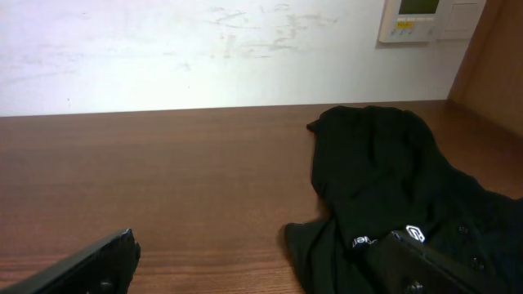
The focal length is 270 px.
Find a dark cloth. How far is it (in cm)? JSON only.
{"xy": [389, 186], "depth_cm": 35.2}
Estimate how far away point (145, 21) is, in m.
0.511
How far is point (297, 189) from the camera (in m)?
0.374
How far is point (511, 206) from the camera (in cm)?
31.7
